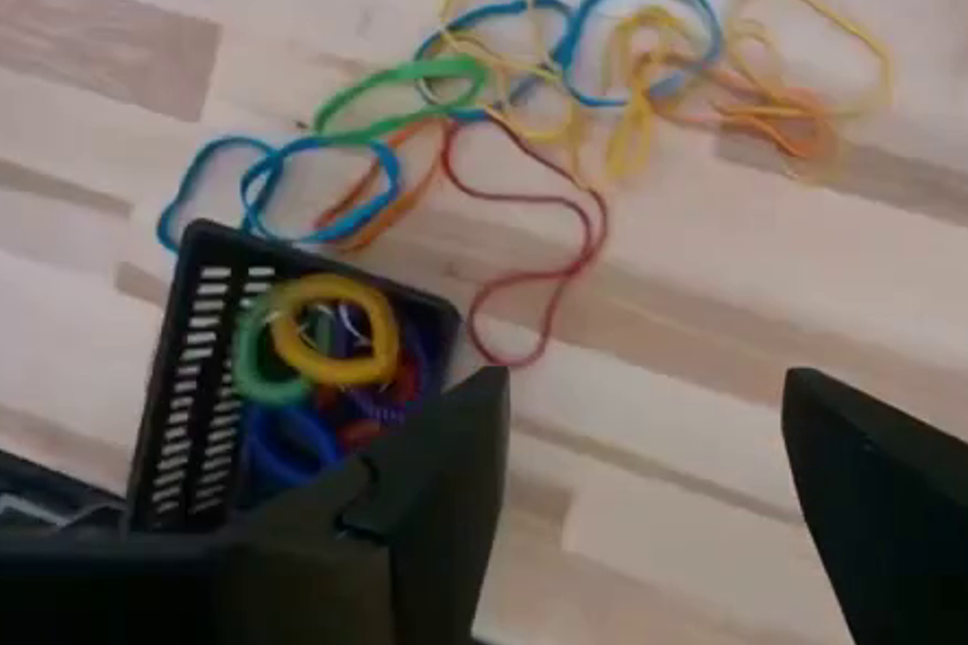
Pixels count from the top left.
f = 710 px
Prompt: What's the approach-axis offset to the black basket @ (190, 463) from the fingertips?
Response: 15.5 centimeters.

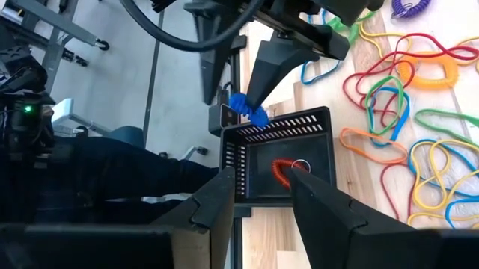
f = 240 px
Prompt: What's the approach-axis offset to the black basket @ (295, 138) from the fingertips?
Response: 22.7 centimeters.

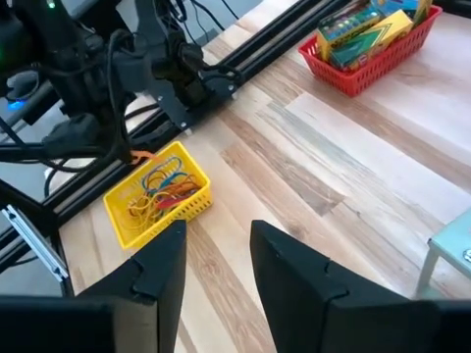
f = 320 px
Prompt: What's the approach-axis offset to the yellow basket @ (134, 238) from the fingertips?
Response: 32.5 centimeters.

